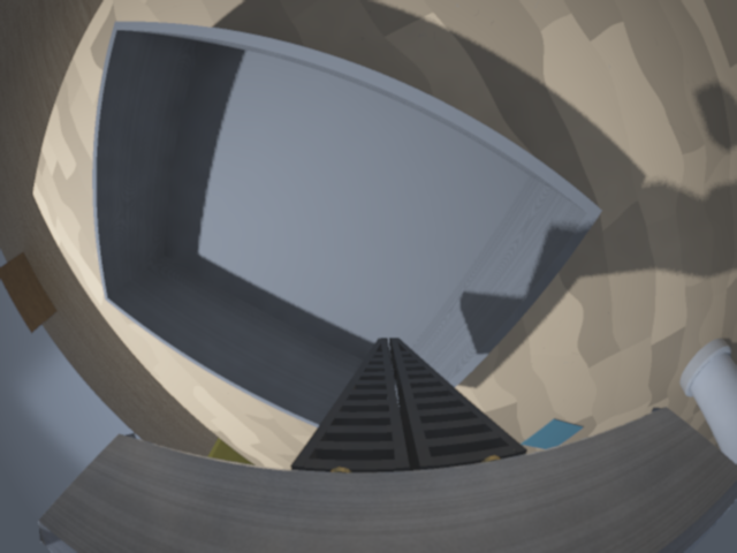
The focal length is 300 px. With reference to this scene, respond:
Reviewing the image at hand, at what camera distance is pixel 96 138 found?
121 millimetres

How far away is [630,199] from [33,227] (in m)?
3.10

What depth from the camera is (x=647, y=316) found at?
20.1 centimetres

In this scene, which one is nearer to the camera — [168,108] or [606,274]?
[168,108]

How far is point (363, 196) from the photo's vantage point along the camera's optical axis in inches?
7.94

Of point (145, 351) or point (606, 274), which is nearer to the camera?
point (606, 274)

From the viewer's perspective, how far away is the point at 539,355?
9.61 inches

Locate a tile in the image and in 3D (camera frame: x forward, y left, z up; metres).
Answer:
(552, 434), at (0.299, -0.235, -0.203)

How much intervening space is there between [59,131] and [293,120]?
0.37 meters

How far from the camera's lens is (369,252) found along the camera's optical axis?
222mm

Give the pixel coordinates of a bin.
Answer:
[310,213]

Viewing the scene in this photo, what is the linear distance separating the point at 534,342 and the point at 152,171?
359mm

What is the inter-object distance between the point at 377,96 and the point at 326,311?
0.573 ft

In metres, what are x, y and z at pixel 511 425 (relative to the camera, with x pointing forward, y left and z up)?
(0.301, -0.171, -0.177)

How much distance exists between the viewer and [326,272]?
0.24m

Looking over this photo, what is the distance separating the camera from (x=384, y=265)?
0.23 m

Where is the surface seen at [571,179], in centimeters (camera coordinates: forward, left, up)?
(16.8, -14.1, 6.7)

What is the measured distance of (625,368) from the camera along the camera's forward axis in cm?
23.4

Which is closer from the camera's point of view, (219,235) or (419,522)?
(419,522)
